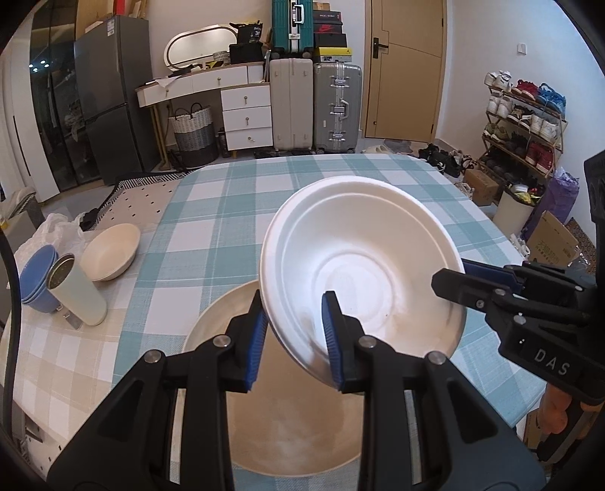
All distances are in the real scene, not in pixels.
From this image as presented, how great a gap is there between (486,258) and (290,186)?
49.8 cm

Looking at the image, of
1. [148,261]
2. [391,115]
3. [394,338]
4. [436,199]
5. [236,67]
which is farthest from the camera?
[391,115]

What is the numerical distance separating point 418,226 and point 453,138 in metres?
3.083

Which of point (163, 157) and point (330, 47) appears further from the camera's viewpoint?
point (163, 157)

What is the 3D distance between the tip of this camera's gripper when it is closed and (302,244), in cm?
4.0

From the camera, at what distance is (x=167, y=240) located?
42.5 centimetres

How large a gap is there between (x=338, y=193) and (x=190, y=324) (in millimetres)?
273

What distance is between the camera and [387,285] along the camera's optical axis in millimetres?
168

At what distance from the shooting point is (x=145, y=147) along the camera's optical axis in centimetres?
175.9

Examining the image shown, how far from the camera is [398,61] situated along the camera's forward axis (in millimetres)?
1951

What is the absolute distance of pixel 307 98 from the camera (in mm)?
1645

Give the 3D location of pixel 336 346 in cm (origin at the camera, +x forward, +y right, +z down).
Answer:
(8.2, 1.5, 4.2)

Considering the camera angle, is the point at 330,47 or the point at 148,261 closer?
the point at 148,261

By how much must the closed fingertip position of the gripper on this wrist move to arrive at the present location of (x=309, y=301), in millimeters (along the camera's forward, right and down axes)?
(16, 8, 7)

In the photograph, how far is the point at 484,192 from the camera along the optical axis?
1.382 meters

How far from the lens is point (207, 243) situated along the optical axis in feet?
1.374

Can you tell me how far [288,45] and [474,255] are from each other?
6.562 feet

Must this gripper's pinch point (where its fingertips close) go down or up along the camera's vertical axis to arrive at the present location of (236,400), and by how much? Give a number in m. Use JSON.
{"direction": "down", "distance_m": 0.151}

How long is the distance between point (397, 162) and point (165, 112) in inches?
91.49

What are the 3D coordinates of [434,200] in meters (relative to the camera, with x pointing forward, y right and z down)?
(0.535, 0.365, -0.101)

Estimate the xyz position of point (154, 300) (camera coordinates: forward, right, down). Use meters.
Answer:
(0.315, -0.235, 0.102)

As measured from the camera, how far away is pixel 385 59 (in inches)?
76.28

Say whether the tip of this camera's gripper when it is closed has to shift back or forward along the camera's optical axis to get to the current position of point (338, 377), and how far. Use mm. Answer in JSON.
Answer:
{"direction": "back", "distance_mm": 59}

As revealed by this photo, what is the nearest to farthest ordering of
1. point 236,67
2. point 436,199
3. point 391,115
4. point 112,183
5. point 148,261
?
point 148,261
point 436,199
point 236,67
point 112,183
point 391,115

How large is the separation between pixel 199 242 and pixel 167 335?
198 millimetres

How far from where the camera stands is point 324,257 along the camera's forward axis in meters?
0.169

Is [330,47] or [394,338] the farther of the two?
[330,47]
